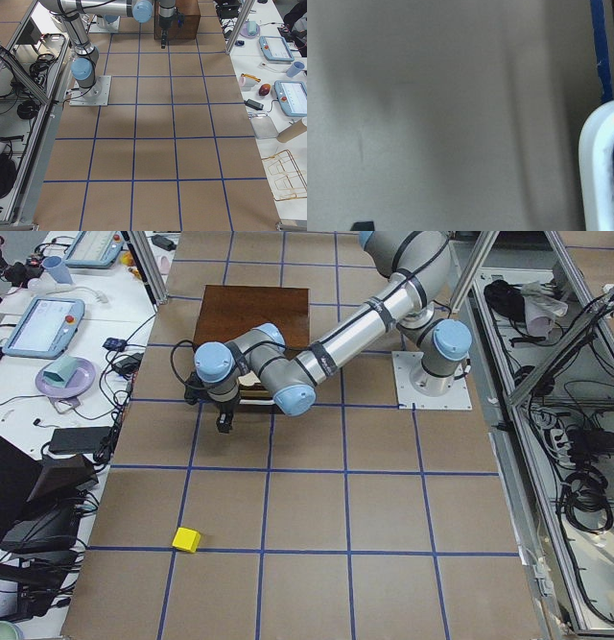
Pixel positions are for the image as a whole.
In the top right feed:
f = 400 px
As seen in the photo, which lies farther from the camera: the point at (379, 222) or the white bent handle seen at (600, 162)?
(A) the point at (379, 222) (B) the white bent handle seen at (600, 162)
(A) the point at (379, 222)

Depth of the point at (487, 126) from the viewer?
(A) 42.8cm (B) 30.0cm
(B) 30.0cm

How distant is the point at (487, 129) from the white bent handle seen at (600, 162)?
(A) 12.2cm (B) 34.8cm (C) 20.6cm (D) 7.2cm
(A) 12.2cm

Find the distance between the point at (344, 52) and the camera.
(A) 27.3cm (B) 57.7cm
(A) 27.3cm

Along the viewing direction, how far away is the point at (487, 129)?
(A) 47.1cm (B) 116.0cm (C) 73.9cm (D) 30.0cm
(D) 30.0cm

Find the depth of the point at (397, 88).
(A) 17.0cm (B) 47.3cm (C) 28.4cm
(C) 28.4cm

